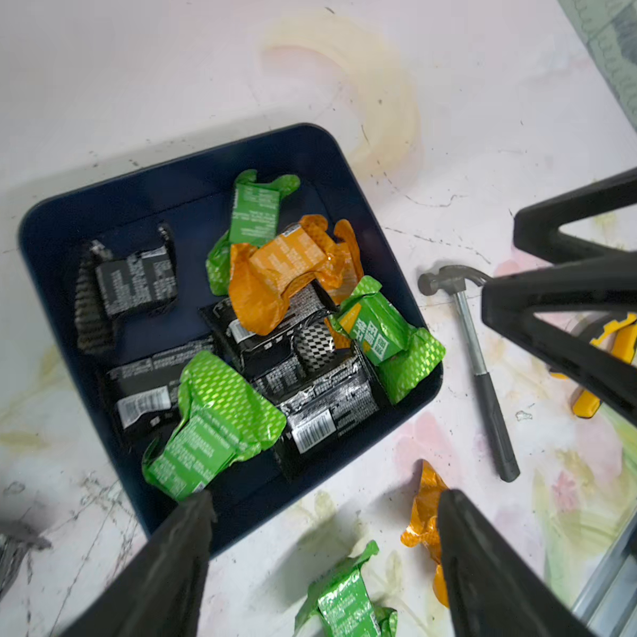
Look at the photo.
Question: Starting a slow upward pan at the bottom of the picture, which would a viewer see before the other: the green packet seen at [231, 425] or the orange packet seen at [422, 532]?
Answer: The orange packet.

Question: A point one quarter of the way from the orange packet seen at [422, 532] toward the green packet seen at [231, 425] lies on which side of the orange packet seen at [422, 532], left or right?
Answer: Left.

Question: In image terms, which way, left or right, should the gripper shift to go from the orange packet seen at [422, 532] over to the black packet seen at [143, 383]?
Answer: Left.

Question: Suppose two copies of the black packet seen at [143, 383] slid sideways at the same speed in opposite directions. Which way, right or left, is the one that exits the photo last going?
Answer: Right.

